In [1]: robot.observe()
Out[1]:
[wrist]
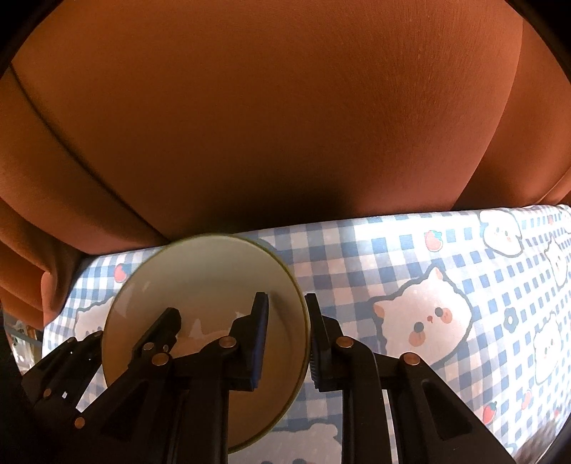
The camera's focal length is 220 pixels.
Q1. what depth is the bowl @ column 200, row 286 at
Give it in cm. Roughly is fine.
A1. 12 centimeters

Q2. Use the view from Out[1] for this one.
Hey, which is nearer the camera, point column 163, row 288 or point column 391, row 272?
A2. point column 163, row 288

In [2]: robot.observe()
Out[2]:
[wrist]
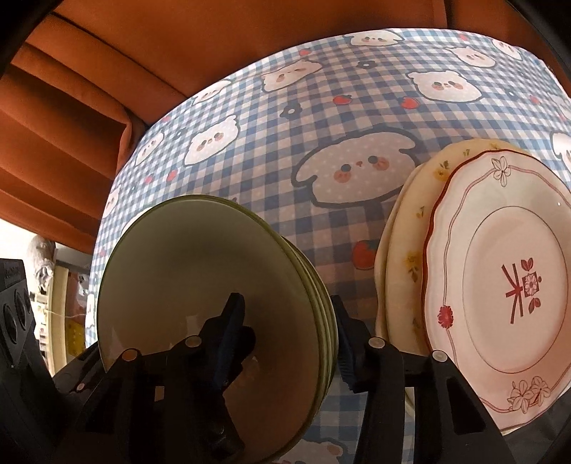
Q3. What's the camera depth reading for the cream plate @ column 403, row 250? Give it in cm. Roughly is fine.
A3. 10 centimeters

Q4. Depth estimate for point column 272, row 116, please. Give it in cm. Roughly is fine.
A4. 24 centimeters

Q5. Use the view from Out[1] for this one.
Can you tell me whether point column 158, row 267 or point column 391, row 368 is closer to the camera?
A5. point column 391, row 368

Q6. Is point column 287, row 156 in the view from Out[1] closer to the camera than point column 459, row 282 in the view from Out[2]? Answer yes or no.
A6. no

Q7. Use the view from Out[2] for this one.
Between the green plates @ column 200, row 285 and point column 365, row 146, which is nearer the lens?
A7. the green plates @ column 200, row 285

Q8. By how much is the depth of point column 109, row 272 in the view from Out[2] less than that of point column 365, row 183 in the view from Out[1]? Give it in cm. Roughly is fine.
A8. 8 centimeters

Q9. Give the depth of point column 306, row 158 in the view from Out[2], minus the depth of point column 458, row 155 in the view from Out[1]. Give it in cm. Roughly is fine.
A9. 7 centimeters

